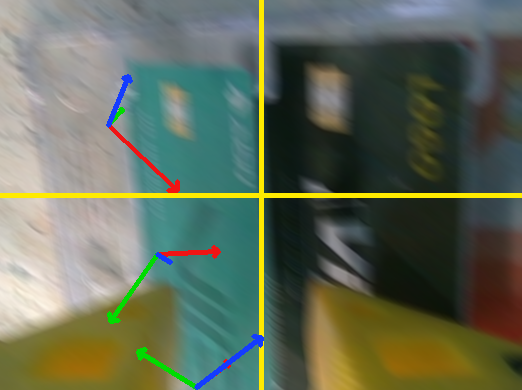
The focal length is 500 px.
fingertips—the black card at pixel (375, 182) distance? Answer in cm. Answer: 3.4
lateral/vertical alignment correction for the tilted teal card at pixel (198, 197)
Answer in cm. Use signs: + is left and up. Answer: +1.0, +1.0
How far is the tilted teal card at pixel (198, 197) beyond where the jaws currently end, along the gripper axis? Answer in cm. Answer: 2.1
